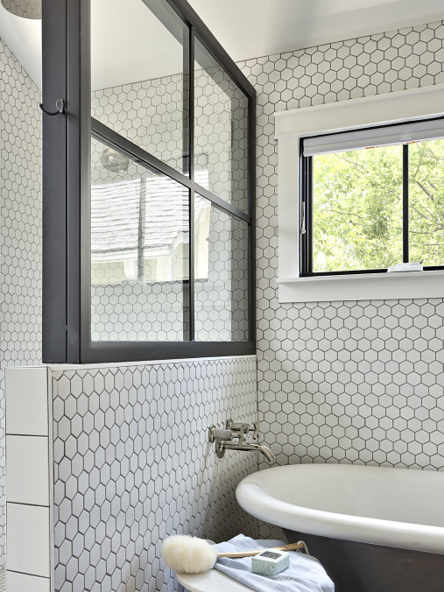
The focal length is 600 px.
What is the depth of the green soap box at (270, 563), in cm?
165.5
